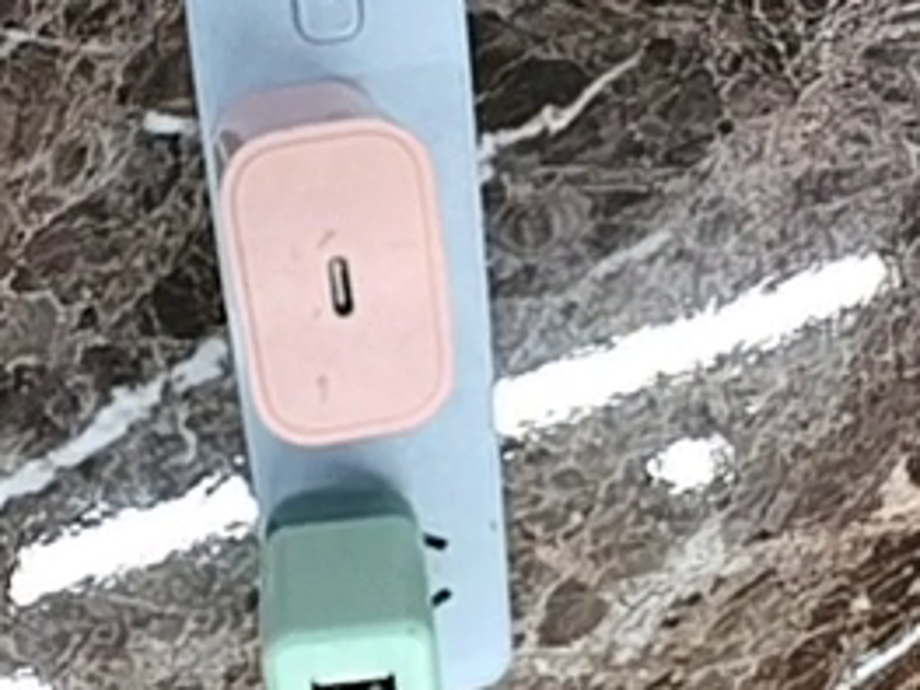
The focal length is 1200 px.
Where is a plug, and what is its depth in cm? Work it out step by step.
Location: (351, 653)
Opposite edges: (263, 673), (434, 653)
Span in pixels = sqrt((434 - 263)**2 + (673 - 653)**2) = 172 px
Real span ~ 2.5 cm
Distance from the camera = focal length * real span / span in pixels = 1200 * 2.5 / 172 = 17.4 cm
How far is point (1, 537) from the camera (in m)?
0.231
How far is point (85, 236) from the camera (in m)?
0.214
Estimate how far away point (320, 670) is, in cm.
16.8
